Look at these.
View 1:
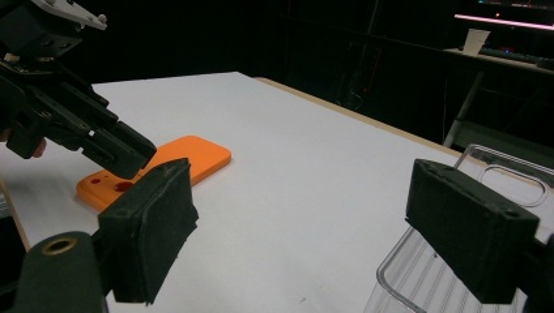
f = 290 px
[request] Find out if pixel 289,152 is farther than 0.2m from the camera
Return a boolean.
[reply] True
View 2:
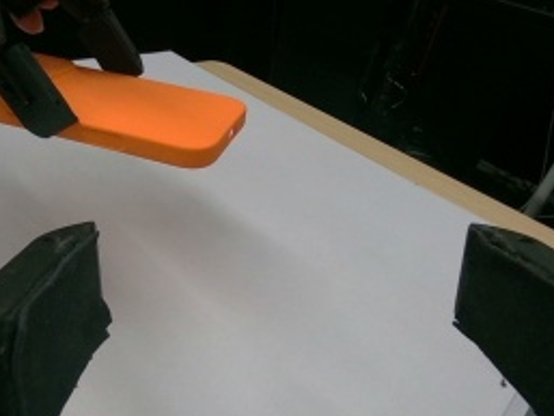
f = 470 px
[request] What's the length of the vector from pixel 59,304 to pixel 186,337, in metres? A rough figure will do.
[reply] Around 0.2m
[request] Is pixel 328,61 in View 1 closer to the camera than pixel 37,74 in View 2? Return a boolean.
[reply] False
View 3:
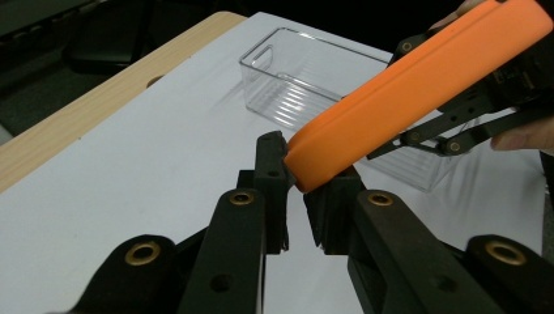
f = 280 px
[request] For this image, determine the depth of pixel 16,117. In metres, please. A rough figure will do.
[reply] Around 1.3m
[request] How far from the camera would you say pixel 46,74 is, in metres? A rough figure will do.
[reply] Around 1.4m
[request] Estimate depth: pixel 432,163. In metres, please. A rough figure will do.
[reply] Around 0.3m
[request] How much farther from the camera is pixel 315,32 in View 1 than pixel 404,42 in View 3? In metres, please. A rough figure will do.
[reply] 1.4m
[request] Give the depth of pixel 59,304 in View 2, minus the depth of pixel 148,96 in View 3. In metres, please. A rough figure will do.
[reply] -0.3m
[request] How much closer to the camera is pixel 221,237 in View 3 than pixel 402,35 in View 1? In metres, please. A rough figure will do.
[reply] 1.7m
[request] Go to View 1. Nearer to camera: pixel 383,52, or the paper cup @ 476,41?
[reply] The paper cup @ 476,41
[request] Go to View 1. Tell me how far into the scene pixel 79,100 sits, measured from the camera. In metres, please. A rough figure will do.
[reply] Around 0.2m
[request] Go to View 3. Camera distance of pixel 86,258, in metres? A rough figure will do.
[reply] Around 0.3m
